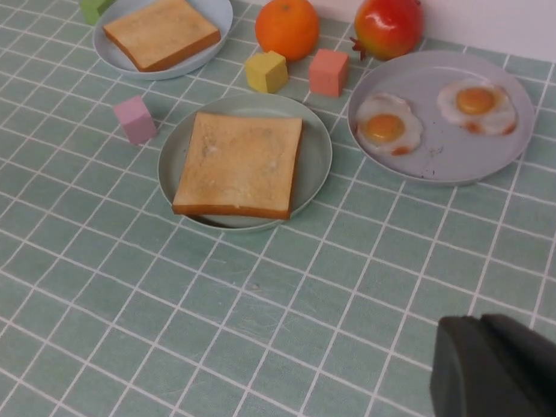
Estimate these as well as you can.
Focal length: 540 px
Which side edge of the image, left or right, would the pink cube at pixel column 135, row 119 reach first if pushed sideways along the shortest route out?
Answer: left
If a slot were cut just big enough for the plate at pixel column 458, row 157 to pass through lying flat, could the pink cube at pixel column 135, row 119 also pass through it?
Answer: yes
